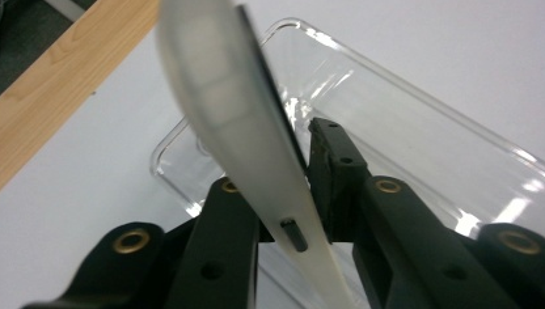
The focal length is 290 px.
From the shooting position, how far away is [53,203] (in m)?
0.205

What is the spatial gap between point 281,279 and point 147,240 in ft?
0.409

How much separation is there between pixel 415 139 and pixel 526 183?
68mm

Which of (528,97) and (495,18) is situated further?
(495,18)

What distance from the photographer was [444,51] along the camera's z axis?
8.07 inches

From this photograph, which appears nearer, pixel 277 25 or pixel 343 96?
pixel 343 96

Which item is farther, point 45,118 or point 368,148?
point 45,118

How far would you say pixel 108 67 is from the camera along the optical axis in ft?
0.858

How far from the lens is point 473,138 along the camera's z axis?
0.183 meters

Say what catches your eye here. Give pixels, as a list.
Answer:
- clear tray (417,128)

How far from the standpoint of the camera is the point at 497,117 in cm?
18.6

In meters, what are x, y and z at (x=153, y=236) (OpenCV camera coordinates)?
(-0.026, 0.018, 0.063)

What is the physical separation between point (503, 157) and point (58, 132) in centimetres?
31.8

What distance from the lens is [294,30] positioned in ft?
0.740

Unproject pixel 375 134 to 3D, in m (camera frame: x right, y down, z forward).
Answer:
(0.069, -0.014, 0.191)

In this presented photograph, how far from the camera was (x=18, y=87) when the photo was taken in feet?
0.877

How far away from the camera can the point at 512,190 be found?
0.170 meters
